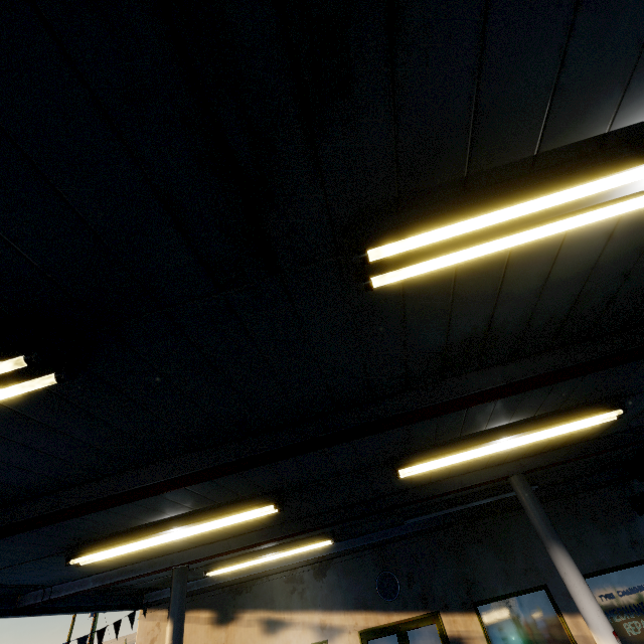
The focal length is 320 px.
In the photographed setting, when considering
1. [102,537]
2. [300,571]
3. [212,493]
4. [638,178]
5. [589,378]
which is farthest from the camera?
[300,571]

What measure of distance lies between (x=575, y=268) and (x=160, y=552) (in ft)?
24.0

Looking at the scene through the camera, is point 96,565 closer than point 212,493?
No

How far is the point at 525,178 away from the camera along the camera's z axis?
4.93ft

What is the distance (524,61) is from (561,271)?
55.0 inches

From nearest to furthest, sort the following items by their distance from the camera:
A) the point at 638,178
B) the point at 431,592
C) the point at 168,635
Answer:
the point at 638,178 < the point at 168,635 < the point at 431,592

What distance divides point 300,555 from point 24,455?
8.12 m

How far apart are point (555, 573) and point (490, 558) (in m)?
1.36

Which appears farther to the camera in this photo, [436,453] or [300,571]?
[300,571]

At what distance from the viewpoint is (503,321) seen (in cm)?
244

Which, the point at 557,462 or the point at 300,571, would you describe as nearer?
the point at 557,462

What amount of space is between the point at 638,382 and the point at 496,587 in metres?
6.48

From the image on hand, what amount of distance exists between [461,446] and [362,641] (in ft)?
22.1

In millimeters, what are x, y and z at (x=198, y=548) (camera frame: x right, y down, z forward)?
(-2239, 4121, 5848)

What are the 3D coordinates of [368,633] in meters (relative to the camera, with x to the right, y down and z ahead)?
(1.09, 7.29, 7.54)

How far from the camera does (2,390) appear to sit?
5.55 feet

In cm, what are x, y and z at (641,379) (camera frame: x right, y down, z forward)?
(388, 70, 391)

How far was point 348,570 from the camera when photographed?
8305mm

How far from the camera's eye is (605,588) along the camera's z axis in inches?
281

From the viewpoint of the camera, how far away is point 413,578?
7.93 meters

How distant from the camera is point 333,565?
27.7ft

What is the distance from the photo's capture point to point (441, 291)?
205 cm

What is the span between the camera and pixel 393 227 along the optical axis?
1.49 m
